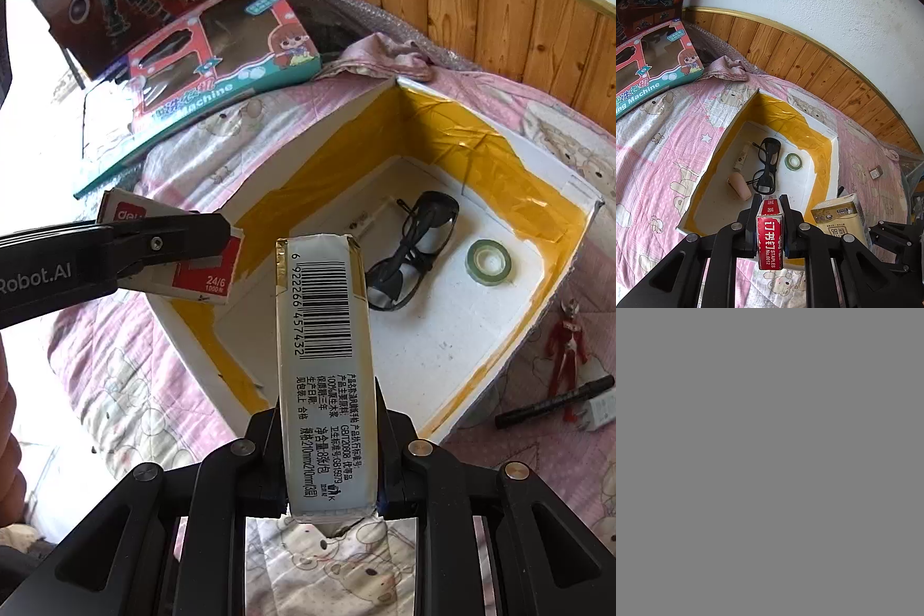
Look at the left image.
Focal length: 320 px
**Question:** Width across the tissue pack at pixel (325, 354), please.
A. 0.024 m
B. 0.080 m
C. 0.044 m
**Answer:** A

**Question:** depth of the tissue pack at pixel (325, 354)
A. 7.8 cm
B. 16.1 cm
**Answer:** A

